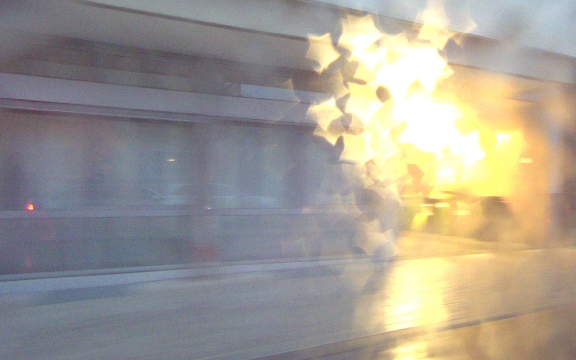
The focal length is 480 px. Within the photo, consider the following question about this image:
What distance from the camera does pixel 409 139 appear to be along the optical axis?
1475cm

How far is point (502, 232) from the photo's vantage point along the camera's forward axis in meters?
11.1

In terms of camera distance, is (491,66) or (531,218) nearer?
(491,66)

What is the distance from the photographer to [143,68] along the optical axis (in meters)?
7.27

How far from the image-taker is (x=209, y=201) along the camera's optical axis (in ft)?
23.7

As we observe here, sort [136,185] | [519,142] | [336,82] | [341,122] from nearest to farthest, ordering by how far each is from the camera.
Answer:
[136,185]
[341,122]
[336,82]
[519,142]

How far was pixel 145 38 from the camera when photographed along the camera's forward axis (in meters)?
6.76

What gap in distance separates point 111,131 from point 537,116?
28.3ft

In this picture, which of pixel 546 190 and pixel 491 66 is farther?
pixel 546 190

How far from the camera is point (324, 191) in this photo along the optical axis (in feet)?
27.7

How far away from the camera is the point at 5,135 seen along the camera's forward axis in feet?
21.6

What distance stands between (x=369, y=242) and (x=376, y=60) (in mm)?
3018

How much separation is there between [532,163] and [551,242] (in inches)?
67.9

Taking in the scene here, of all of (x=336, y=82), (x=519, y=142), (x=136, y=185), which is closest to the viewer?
(x=136, y=185)

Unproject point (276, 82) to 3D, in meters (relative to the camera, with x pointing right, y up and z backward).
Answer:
(-0.16, 1.56, -8.13)

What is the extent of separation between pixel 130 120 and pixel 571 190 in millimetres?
9154

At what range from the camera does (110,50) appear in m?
7.15

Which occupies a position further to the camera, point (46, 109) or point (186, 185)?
point (186, 185)

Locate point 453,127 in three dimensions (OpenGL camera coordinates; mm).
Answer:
(4557, 1384, -12898)

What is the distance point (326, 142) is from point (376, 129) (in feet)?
2.96

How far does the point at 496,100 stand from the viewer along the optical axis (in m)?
10.5

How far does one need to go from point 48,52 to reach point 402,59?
487 cm

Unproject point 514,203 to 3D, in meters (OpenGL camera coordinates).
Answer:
(5.31, -0.53, -10.86)
